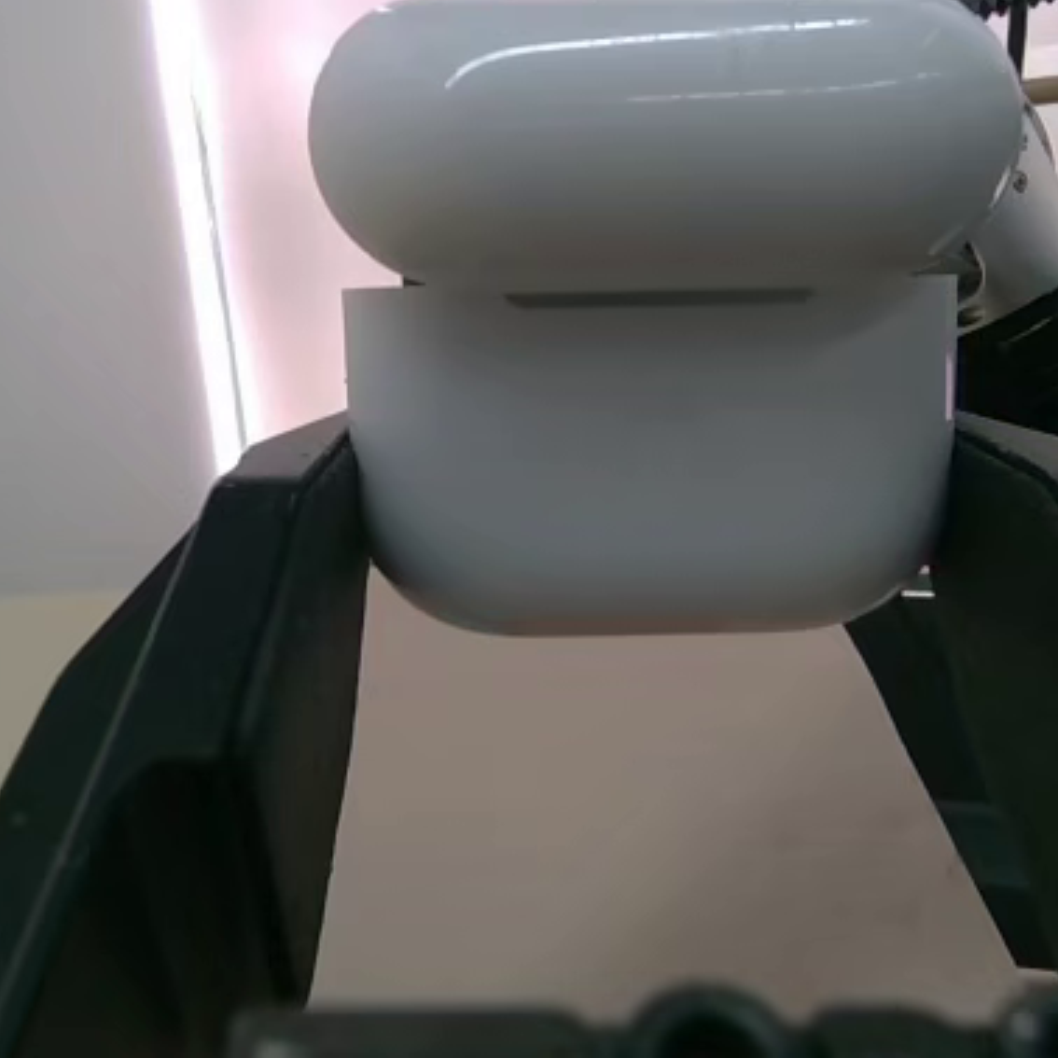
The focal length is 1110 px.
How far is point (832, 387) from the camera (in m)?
0.085
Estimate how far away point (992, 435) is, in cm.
8.7
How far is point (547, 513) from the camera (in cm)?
9.0
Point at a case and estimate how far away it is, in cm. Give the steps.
Pixel: (656, 474)
Edges: (346, 318), (959, 304)
Apparent size = √((959 - 346)² + (318 - 304)²) = 613 px
Actual size ≈ 4.9 cm
Depth = focal length × actual size / apparent size = 1110 × 4.9 / 613 = 8.9 cm
